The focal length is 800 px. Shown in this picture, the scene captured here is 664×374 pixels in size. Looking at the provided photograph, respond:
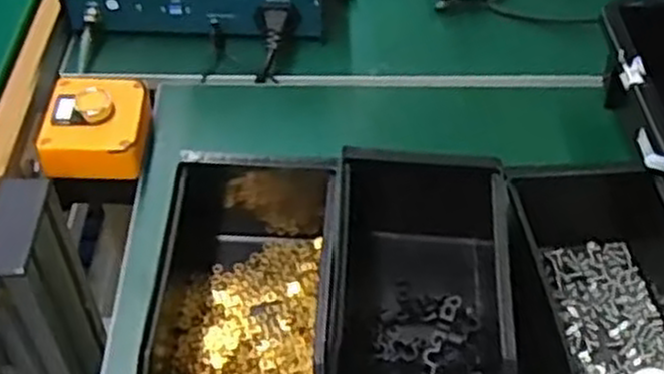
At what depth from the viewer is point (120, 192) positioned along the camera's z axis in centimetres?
60.2

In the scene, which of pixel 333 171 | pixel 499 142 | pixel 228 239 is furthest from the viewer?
pixel 499 142

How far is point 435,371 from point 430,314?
0.131 feet

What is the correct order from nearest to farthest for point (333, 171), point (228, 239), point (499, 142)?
point (333, 171) < point (228, 239) < point (499, 142)

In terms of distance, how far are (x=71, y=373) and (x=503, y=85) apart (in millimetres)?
415

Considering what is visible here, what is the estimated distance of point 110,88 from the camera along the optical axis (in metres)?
0.62

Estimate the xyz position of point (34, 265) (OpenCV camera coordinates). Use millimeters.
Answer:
(-197, 51, 531)

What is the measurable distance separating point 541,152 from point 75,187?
365mm

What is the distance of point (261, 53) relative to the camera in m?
0.70

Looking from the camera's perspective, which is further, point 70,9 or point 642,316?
point 70,9

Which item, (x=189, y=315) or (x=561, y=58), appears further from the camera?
(x=561, y=58)

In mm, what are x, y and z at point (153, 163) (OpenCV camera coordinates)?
(-138, -18, 620)

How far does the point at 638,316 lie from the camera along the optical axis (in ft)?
1.75

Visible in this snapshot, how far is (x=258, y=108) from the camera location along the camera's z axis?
0.67m

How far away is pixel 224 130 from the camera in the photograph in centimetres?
64.9

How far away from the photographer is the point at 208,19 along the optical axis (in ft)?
2.30

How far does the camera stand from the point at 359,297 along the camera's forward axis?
54.0 centimetres

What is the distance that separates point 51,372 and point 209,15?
321 mm

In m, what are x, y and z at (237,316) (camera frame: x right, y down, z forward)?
(-0.061, 0.084, 0.527)

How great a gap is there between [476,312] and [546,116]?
8.24 inches

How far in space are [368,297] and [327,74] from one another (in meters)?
0.23

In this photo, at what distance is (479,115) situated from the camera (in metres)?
0.67

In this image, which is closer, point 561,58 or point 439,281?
point 439,281
